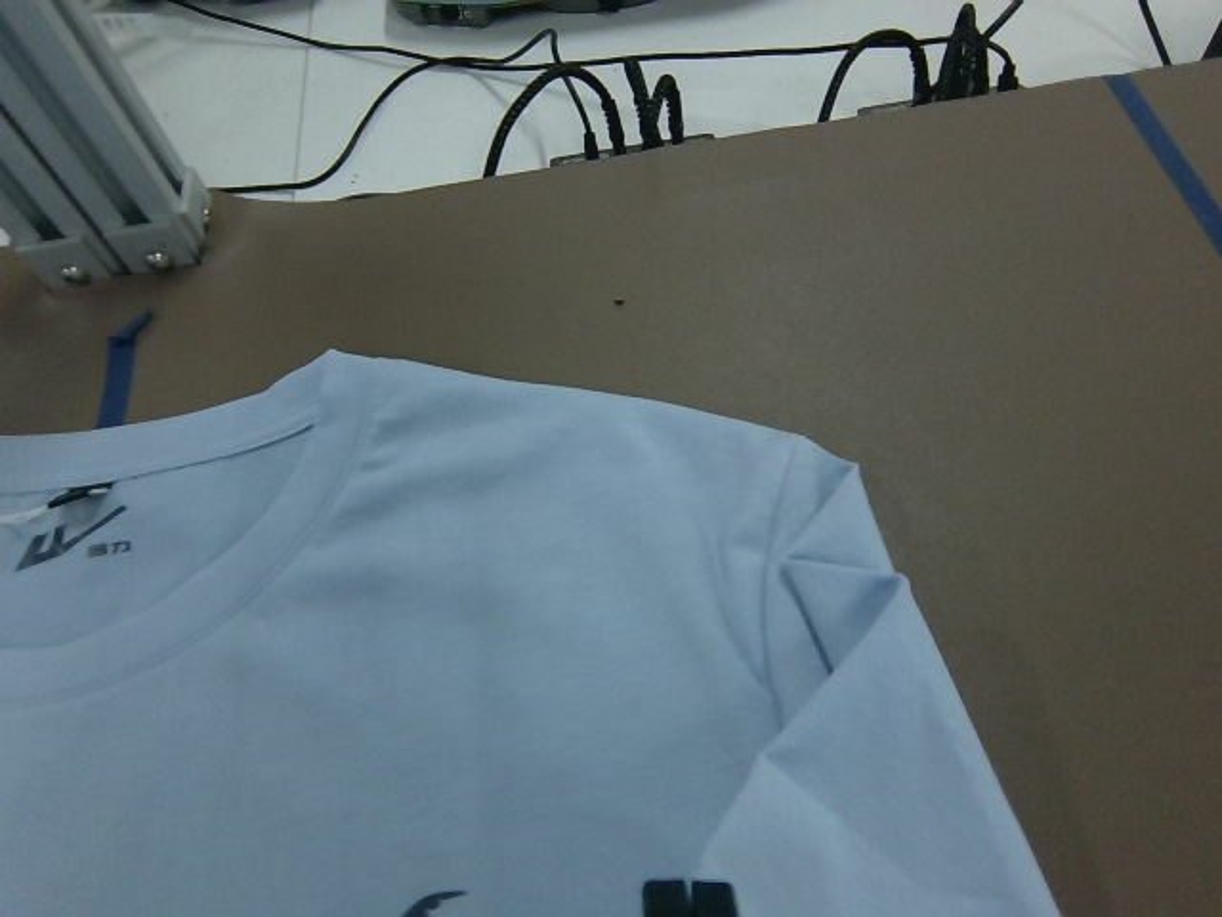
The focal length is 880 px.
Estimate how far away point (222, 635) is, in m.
0.27
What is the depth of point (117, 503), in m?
0.29
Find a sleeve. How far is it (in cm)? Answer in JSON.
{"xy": [879, 767], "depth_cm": 22.9}
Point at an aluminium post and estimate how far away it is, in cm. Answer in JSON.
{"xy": [96, 172], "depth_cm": 30.9}
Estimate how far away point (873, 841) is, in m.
0.22
